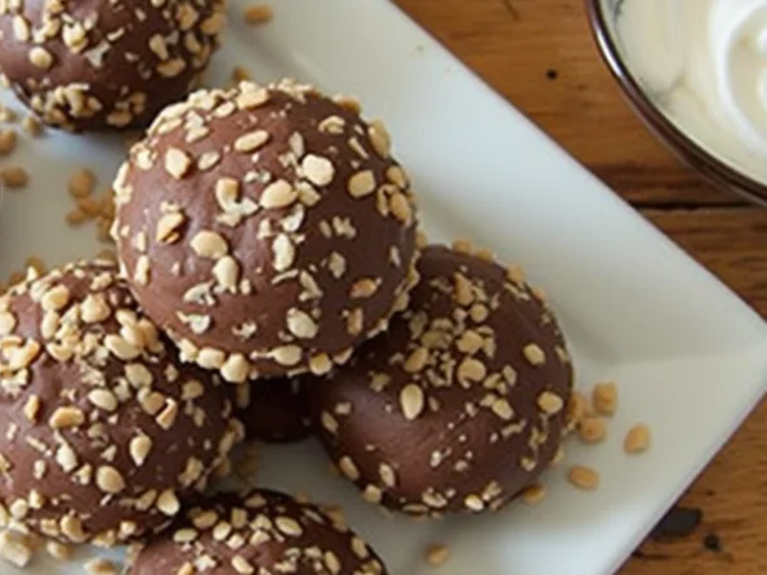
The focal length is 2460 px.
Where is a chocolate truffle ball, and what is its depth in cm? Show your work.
Position in the image: (267, 228)
Edge pixels: (132, 146), (398, 307)
Size in the image = sqrt((398 - 132)**2 + (307 - 146)**2) = 311 px
Real size ~ 4.1 cm
Depth = focal length * real size / size in the image = 2460 * 4.1 / 311 = 32.4 cm
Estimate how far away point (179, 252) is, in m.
0.323
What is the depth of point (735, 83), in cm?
37.1
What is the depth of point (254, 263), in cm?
32.0
